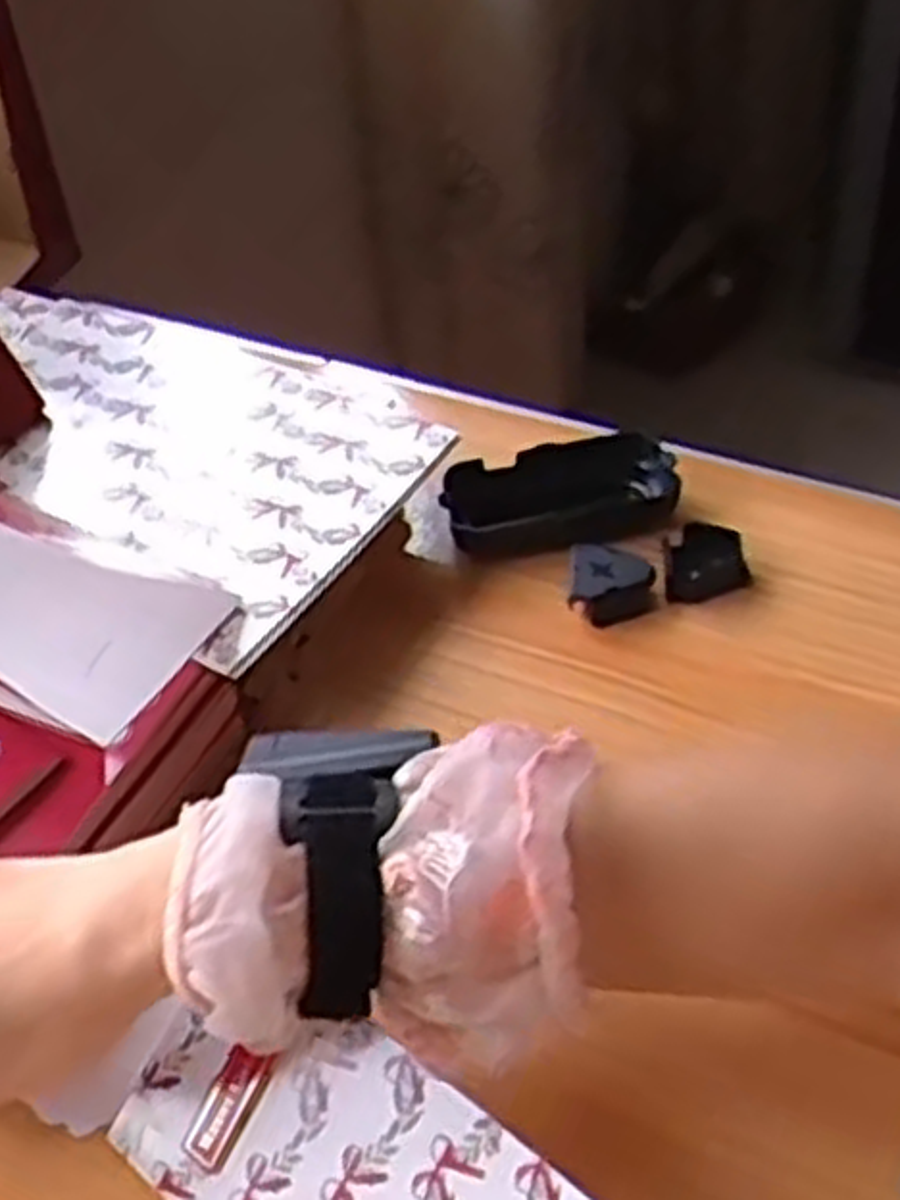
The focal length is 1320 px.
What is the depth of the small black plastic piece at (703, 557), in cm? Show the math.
Edge pixels: (664, 578), (753, 578)
Real span: about 4.2 cm
Span in pixels = 753 - 664 = 89 px
Depth = focal length * real span / span in pixels = 1320 * 4.2 / 89 = 62.3 cm
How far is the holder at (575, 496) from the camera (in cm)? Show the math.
Edge pixels: (447, 516), (679, 474)
Real span: about 11.4 cm
Span in pixels = sqrt((679 - 447)^2 + (516 - 474)^2) = 236 px
Depth = focal length * real span / span in pixels = 1320 * 11.4 / 236 = 63.8 cm
